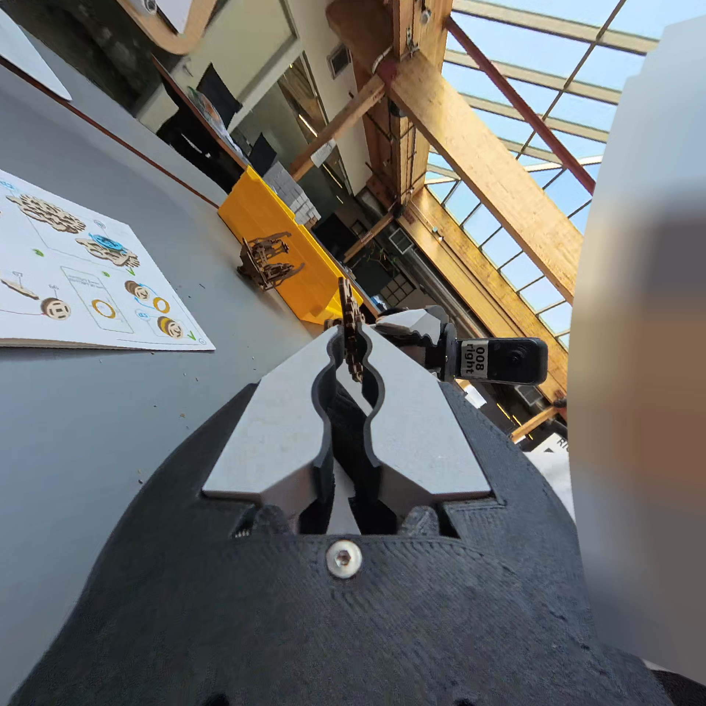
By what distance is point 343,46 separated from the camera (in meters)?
4.813

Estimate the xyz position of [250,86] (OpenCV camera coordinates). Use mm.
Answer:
(-1510, -3949, 4385)

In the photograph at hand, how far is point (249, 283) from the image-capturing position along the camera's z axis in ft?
1.444

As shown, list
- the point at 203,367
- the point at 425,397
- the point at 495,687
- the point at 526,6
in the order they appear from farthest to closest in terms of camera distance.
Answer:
the point at 526,6 > the point at 203,367 > the point at 425,397 > the point at 495,687

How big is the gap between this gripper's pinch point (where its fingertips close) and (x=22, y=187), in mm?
232

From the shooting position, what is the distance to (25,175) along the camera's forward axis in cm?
20.1

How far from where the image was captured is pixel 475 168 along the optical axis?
4.038 m

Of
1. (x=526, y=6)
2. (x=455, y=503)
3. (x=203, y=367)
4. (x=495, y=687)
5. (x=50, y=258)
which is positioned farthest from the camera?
(x=526, y=6)

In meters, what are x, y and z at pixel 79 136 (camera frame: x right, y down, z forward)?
(-0.282, -0.223, 0.305)

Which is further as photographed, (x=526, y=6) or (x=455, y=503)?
(x=526, y=6)

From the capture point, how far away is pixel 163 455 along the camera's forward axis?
0.149 metres

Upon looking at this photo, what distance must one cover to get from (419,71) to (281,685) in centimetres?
567.8

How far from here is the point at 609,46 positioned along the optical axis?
3.715 m

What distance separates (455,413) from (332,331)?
6.2cm

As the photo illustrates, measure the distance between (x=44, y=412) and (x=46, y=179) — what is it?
204 mm

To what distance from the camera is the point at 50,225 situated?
0.187m

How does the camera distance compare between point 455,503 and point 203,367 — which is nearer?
point 455,503

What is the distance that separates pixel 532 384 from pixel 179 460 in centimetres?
28.4

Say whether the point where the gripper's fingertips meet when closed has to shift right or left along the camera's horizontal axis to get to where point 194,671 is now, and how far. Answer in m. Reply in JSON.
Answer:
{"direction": "left", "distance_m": 0.020}

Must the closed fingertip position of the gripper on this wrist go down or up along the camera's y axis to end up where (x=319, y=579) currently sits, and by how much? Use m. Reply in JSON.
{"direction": "down", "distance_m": 0.051}

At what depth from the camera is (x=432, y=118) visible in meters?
4.069

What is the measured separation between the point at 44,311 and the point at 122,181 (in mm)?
261

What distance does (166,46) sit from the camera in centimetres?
34.9

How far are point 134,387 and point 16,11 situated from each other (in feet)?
16.577

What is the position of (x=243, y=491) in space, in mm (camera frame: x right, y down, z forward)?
(-24, 30, 65)

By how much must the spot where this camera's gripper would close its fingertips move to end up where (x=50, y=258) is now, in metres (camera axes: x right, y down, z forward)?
(-0.172, -0.040, 0.016)
